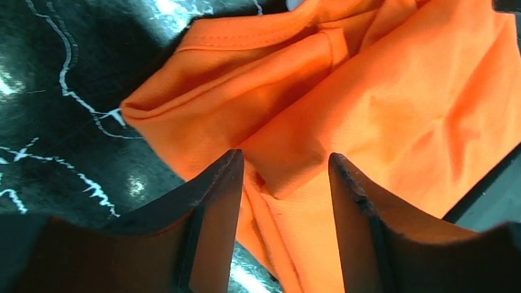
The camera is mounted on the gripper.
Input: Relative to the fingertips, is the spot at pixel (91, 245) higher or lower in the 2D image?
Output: lower
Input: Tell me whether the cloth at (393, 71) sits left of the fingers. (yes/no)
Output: no
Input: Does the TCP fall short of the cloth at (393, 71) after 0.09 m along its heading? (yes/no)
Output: no
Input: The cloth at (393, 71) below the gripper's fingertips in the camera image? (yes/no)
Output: no
